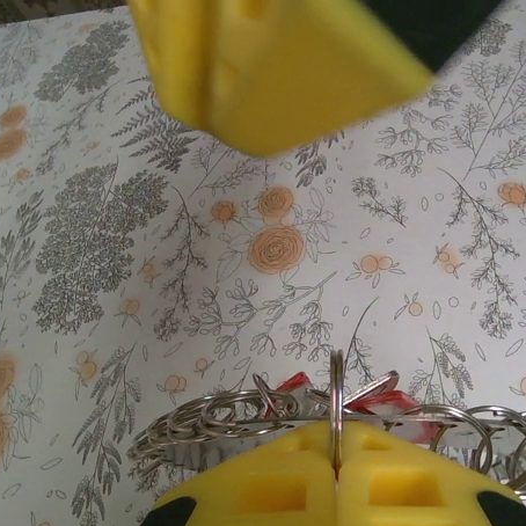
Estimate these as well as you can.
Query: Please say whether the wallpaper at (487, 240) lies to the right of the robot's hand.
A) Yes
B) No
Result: A) Yes
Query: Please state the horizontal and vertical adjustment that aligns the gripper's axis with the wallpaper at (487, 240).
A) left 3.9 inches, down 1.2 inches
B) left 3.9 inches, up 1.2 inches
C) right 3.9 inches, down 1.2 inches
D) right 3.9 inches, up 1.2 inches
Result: C) right 3.9 inches, down 1.2 inches
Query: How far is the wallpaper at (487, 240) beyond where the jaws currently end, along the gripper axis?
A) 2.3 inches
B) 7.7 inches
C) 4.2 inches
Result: B) 7.7 inches
